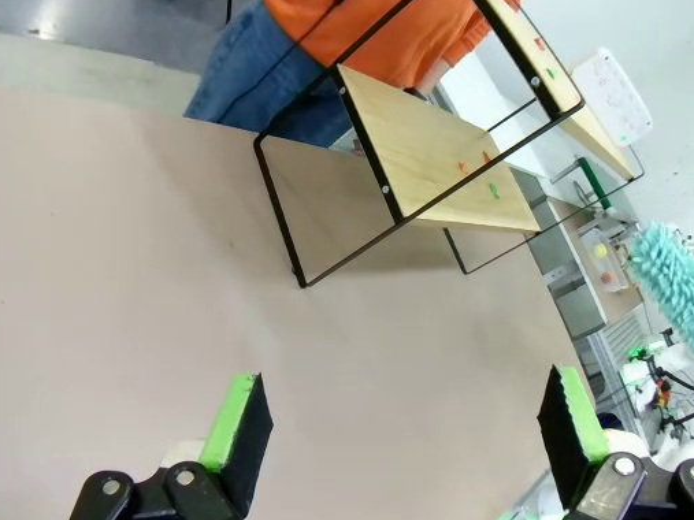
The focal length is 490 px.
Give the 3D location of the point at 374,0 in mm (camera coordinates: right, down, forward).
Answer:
(36, -369, 637)

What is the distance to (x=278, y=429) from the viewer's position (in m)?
0.469

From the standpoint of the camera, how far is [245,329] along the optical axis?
509mm

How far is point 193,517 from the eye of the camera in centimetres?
8.3

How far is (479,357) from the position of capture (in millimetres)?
817

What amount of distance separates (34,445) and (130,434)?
0.084 metres

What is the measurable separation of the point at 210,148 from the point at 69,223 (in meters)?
0.239

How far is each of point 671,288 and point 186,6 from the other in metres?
1.985

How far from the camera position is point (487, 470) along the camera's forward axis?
0.670 meters

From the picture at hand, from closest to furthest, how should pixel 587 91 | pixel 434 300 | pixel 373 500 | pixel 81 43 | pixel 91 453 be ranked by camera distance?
pixel 91 453, pixel 373 500, pixel 587 91, pixel 434 300, pixel 81 43

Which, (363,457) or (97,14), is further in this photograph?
(97,14)

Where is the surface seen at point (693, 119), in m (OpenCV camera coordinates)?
(2.588, -1.066, 2.970)

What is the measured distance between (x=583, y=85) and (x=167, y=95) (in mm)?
1338

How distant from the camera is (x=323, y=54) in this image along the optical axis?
2.296 ft

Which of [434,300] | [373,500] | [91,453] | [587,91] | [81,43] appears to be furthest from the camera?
[81,43]

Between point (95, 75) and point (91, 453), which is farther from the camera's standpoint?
point (95, 75)

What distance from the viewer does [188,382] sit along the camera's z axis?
16.86 inches

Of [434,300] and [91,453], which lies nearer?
[91,453]

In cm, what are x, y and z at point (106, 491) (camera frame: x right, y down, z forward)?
(-5.1, 4.8, 8.7)

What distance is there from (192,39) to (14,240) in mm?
1628

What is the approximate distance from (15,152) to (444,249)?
735 mm

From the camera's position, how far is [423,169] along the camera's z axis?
587 millimetres

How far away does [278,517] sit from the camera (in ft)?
1.359
